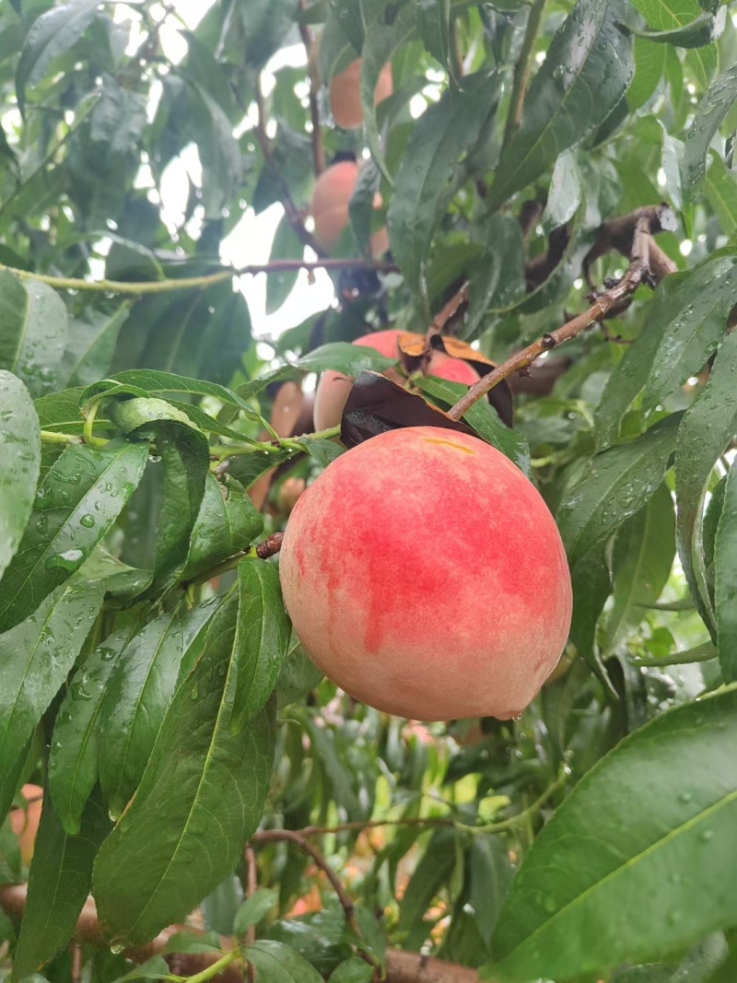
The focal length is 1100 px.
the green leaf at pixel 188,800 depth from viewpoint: 303 millimetres.
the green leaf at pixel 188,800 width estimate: 34 millimetres.
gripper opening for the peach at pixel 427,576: 74 millimetres.
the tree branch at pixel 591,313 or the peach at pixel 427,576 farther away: The tree branch.
